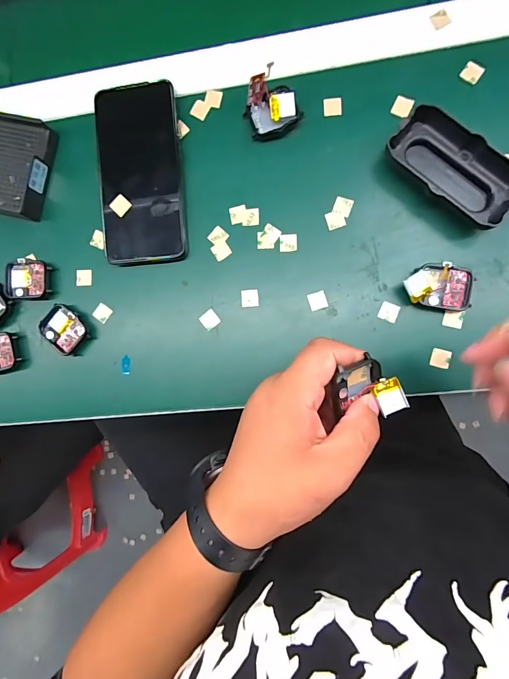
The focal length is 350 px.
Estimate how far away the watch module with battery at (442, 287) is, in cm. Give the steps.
Edges: (403, 285), (472, 285)
Real size across the line of sight ≈ 5.9 cm
Size in the image = 472 − 403 = 69 px
Depth = focal length × real size / size in the image = 350 × 5.9 / 69 = 29.9 cm
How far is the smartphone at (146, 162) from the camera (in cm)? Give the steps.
Edges: (134, 84), (148, 263)
Real size across the line of sight ≈ 16.8 cm
Size in the image = √((148 − 134)² + (263 − 84)²) = 180 px
Depth = focal length × real size / size in the image = 350 × 16.8 / 180 = 32.7 cm
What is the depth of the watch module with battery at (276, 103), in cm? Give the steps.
Edges: (264, 72), (264, 141)
Real size across the line of sight ≈ 6.1 cm
Size in the image = 141 − 72 = 69 px
Depth = focal length × real size / size in the image = 350 × 6.1 / 69 = 30.9 cm
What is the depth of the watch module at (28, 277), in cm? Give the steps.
Edges: (4, 279), (49, 279)
Real size across the line of sight ≈ 4.4 cm
Size in the image = 49 − 4 = 45 px
Depth = focal length × real size / size in the image = 350 × 4.4 / 45 = 34.2 cm
